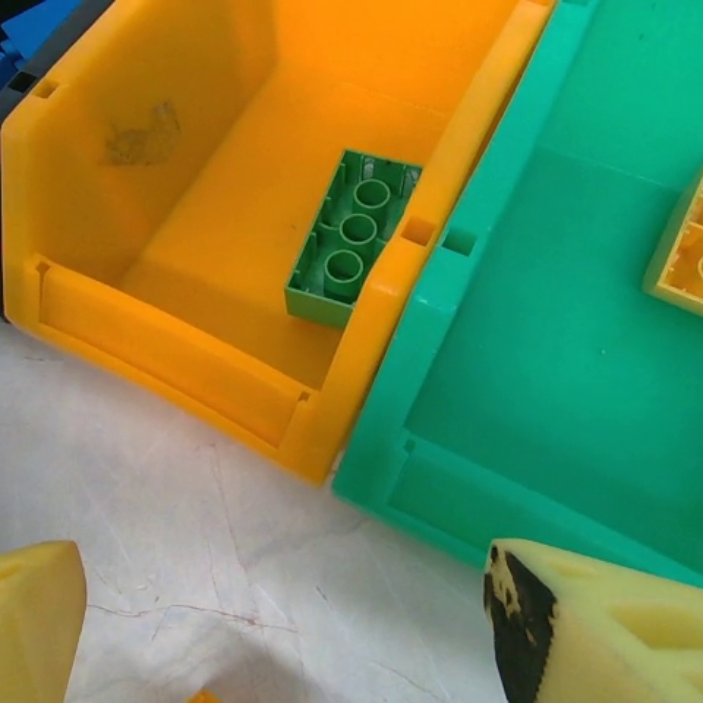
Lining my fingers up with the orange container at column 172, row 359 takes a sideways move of 3 centimetres to the left.
